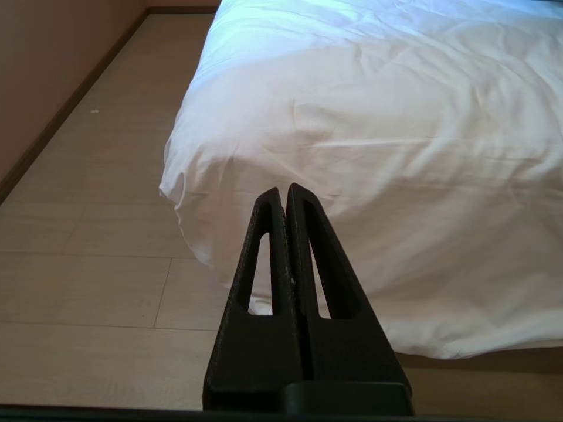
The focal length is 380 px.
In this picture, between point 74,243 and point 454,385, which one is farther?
point 74,243

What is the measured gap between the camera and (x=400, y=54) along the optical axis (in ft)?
1.472

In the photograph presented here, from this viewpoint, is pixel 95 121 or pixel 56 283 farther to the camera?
pixel 95 121

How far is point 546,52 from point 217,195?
418 mm

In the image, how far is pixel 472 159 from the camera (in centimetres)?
37.1

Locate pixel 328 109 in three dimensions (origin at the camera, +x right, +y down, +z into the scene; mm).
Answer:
(46, -102, 388)

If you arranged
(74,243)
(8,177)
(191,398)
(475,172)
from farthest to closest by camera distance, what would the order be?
(8,177), (74,243), (191,398), (475,172)

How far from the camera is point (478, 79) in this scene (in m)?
0.413

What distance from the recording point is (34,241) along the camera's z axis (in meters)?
0.994

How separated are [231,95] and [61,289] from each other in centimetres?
76.5

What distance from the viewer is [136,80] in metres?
1.659

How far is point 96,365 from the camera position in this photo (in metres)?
0.765

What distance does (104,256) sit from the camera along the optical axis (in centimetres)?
96.2

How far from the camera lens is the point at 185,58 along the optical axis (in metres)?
1.800

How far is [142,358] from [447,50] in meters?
0.768

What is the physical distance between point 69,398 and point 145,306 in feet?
0.775

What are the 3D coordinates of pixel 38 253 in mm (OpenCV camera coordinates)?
(-654, 115, 966)

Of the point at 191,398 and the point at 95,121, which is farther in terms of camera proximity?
the point at 95,121

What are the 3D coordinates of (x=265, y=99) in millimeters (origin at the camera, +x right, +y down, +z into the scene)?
(-17, -115, 395)

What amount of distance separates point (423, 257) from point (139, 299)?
686 mm

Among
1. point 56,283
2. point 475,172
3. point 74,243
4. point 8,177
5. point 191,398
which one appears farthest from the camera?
point 8,177

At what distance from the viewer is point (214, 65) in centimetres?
46.6

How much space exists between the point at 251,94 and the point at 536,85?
0.963 feet
